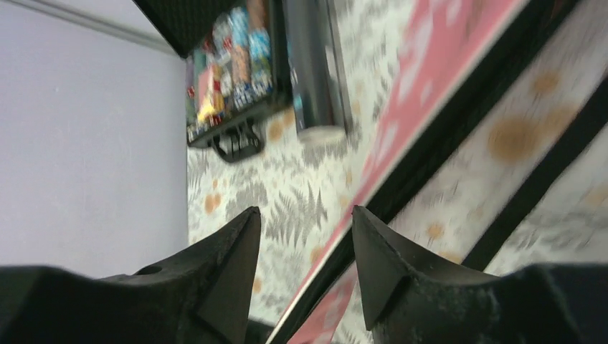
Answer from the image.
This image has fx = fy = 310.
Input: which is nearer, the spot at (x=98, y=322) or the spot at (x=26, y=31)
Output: The spot at (x=98, y=322) sits closer.
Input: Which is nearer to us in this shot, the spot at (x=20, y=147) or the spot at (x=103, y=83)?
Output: The spot at (x=20, y=147) is closer to the camera.
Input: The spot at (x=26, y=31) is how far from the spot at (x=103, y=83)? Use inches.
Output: Looks like 6.8in.
